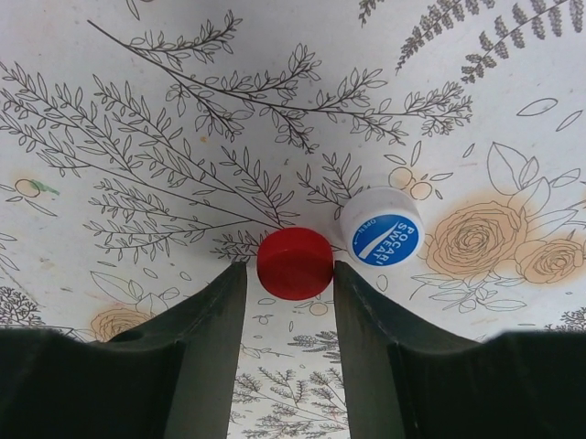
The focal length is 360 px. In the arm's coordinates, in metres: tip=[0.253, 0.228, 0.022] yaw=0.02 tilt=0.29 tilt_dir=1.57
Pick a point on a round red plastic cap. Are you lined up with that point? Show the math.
Round red plastic cap: pixel (296, 256)
Where the gripper would land: (289, 269)
Gap right in the picture ≈ 0.002 m
Gap up in the picture ≈ 0.013 m
Picture right, in the arm's axes = (cos(yaw), sin(yaw)) = (cos(0.02), sin(0.02)) = (1.000, 0.020)
Picture up, in the arm's axes = (-sin(yaw), cos(yaw)) = (-0.020, 1.000)
Move = gap right × picture right + gap up × picture up = 0.002 × (1.000, 0.020) + 0.013 × (-0.020, 1.000) = (0.002, 0.013) m
Target = tip + move = (0.253, 0.228) + (0.002, 0.013) = (0.255, 0.241) m
Distance to move = √(0.002² + 0.013²) = 0.013 m
Lined up (within 0.02 m)? 0.013 < 0.02, so yes
